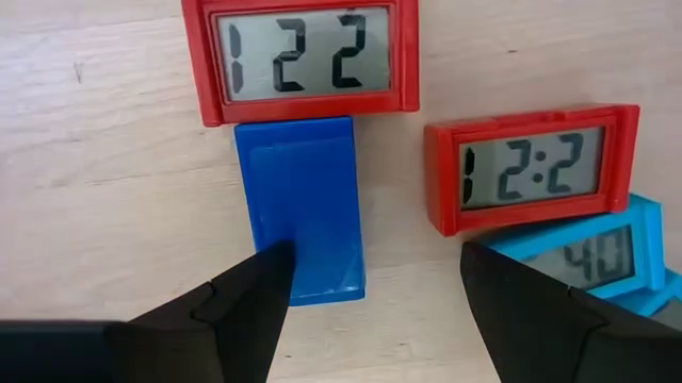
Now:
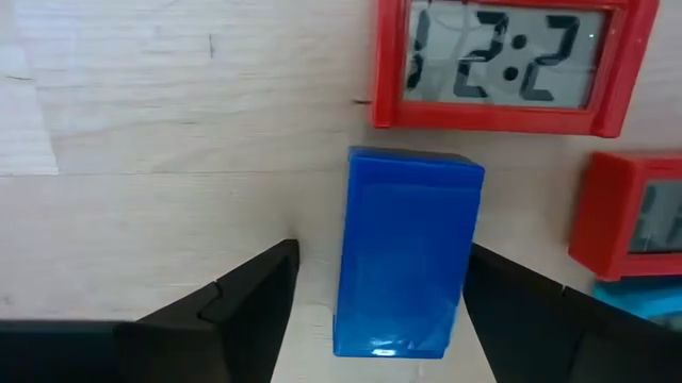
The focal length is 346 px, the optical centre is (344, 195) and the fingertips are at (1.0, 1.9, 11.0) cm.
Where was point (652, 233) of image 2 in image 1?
[480, 191]
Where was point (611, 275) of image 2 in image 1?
[454, 232]
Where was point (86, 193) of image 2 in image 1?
out of view
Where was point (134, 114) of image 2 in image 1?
[26, 138]
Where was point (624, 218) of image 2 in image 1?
[452, 180]
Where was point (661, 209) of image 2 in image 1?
[482, 168]
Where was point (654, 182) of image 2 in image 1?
[468, 145]
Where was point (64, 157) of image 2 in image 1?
out of view
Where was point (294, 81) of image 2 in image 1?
[156, 95]
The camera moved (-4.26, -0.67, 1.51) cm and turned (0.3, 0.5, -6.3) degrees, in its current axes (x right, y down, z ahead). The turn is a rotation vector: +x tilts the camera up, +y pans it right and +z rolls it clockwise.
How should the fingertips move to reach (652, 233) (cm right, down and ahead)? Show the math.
In image 1: (480, 191)
Lens distortion: small
With the camera's turn undone = (480, 191) rotated by (-0.3, -0.5, 6.3) degrees = (476, 208)
Shift in x = 476 - 652 = -176 px
Pixels from centre = 476 - 344 = 132 px
Depth = (focal length · move right - pixels from centre · move ahead) / shift = (346 · (-4.26) - 132 · 1.51) / (-176) = (-1473.96 - 199.32) / (-176) = -1673.28 / (-176) = 9.5 cm
Right of the camera ≈ 8.6 cm
Down from the camera ≈ 1.1 cm
From the fingertips = (right, down, depth) - fingertips = (8.6, 1.1, 9.5) - (1.0, 1.9, 11.0) = (7.6, -0.8, -1.5) cm
Between the fingers? no
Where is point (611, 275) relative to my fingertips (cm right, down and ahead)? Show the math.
In image 1: (454, 232)
Lens distortion: small
With the camera's turn undone = (454, 232) rotated by (-0.3, -0.5, 6.3) degrees = (446, 245)
Shift in x = 446 - 611 = -165 px
Pixels from centre = 446 - 344 = 102 px
Depth = (focal length · move right - pixels from centre · move ahead) / shift = (346 · (-4.26) - 102 · 1.51) / (-165) = (-1473.96 - 154.02) / (-165) = -1627.98 / (-165) = 9.9 cm
Right of the camera = (x - centre x) · depth / focal length = (611 - 344) · 9.9 / 346 = 7.6 cm
Down from the camera = (y - centre y) · depth / focal length = (275 - 195) · 9.9 / 346 = 2.3 cm
From the fingertips = (right, down, depth) - fingertips = (7.6, 2.3, 9.9) - (1.0, 1.9, 11.0) = (6.6, 0.4, -1.1) cm
Between the fingers? no
